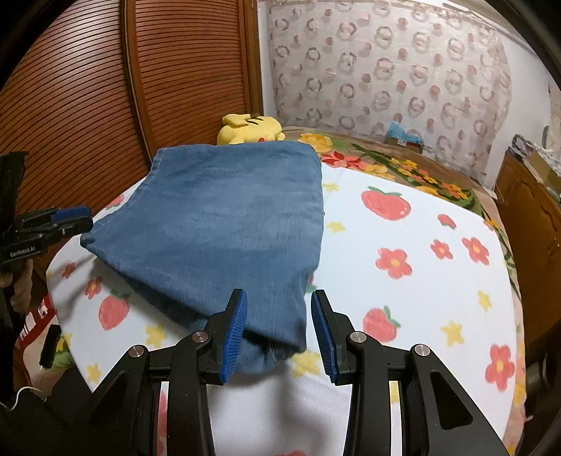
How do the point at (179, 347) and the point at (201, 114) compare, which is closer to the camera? The point at (179, 347)
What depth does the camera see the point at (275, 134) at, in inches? About 44.4 inches
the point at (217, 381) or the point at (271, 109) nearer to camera The point at (217, 381)
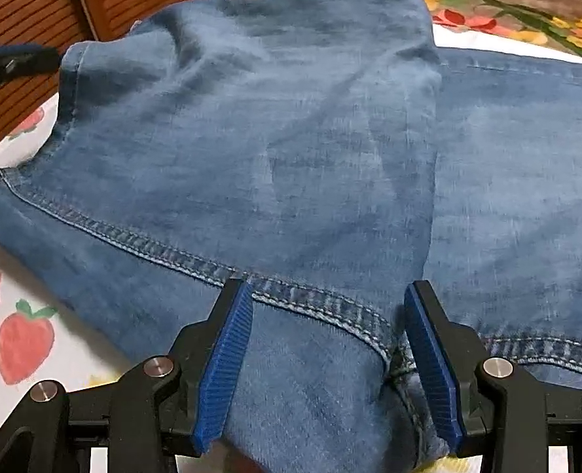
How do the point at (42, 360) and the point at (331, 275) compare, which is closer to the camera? The point at (331, 275)
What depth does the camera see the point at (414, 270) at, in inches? About 5.6 inches
